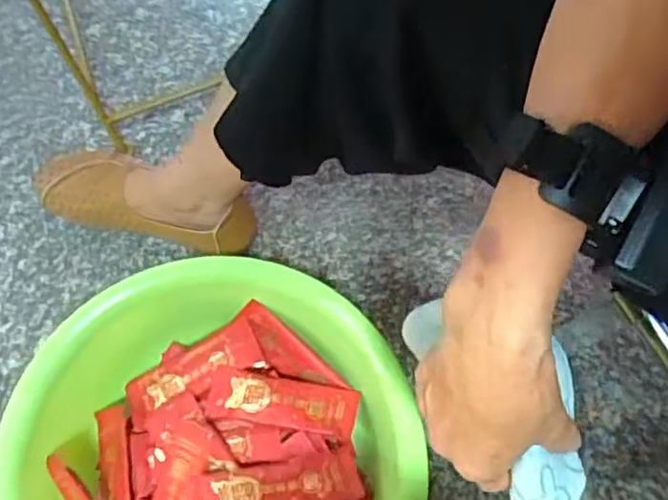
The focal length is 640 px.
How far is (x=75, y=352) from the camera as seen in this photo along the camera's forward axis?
54.9cm

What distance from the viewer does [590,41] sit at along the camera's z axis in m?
0.269

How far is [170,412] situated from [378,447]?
185 mm

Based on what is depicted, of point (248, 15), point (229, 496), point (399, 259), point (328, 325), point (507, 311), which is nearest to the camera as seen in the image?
point (507, 311)

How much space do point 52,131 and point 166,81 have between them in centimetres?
13.4

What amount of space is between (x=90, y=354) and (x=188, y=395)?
0.093 meters

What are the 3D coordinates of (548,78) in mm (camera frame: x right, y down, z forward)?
(93, -75, 278)

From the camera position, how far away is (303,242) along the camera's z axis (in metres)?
0.663

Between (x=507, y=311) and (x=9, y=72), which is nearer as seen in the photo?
(x=507, y=311)

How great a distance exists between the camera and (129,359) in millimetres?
591

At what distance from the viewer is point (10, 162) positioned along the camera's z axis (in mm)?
686

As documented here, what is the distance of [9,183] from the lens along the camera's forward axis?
26.79 inches

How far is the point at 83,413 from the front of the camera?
575 mm

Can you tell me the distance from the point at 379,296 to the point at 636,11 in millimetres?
421

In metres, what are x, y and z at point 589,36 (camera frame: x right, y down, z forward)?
(0.108, -0.090, 0.270)

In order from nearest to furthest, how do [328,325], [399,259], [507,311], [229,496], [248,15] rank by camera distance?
[507,311] → [229,496] → [328,325] → [399,259] → [248,15]

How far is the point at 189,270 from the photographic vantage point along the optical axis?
55.5 cm

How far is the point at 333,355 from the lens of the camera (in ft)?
1.907

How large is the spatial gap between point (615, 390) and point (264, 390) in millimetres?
336

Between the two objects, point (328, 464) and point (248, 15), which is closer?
point (328, 464)

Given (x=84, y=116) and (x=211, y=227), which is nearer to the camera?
(x=211, y=227)

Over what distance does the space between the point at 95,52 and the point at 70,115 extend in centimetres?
8.1

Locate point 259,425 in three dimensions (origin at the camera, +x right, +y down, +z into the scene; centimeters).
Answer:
(-6.5, 15.2, 55.6)
